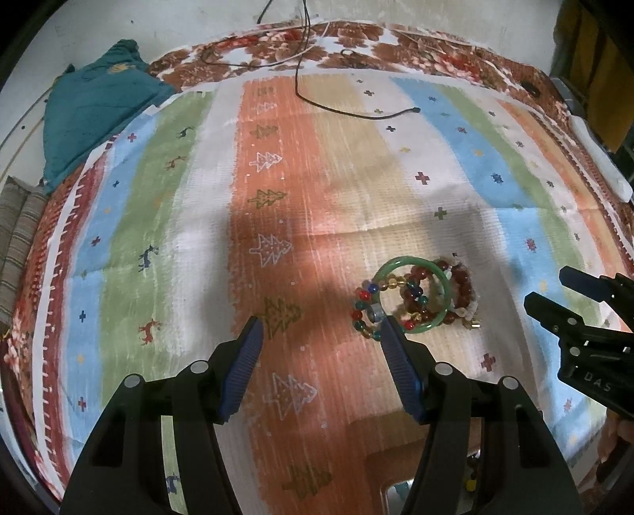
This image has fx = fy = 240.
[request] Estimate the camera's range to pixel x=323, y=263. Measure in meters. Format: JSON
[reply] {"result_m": 0.226}
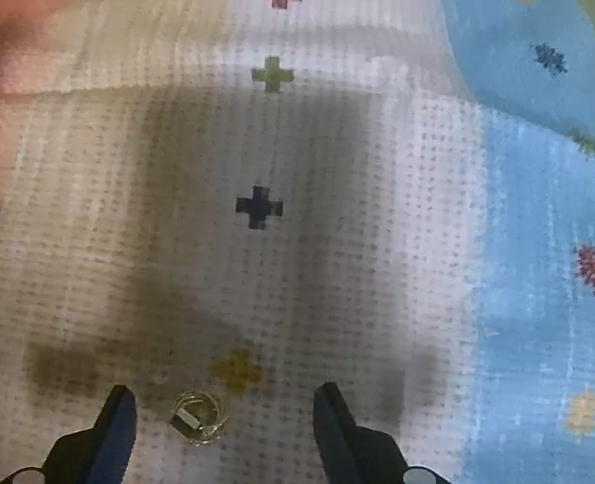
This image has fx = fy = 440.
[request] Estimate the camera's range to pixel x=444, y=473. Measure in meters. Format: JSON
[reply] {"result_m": 0.123}
